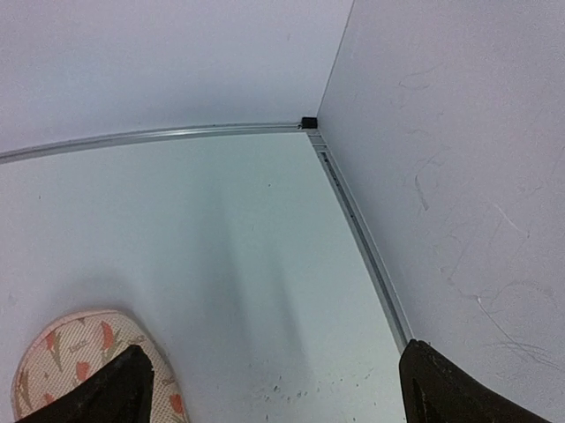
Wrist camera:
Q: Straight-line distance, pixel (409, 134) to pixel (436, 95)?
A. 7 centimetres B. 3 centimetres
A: A.
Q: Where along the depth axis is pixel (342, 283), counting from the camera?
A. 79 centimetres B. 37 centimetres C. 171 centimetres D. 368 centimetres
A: B.
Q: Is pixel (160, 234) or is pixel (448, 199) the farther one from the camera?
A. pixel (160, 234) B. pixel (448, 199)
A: A.
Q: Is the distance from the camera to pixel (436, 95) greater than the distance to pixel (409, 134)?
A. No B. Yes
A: A.
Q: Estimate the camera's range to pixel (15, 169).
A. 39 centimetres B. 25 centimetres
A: A.
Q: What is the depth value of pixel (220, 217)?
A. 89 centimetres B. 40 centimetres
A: B.
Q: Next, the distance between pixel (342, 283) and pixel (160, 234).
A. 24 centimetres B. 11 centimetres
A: A.
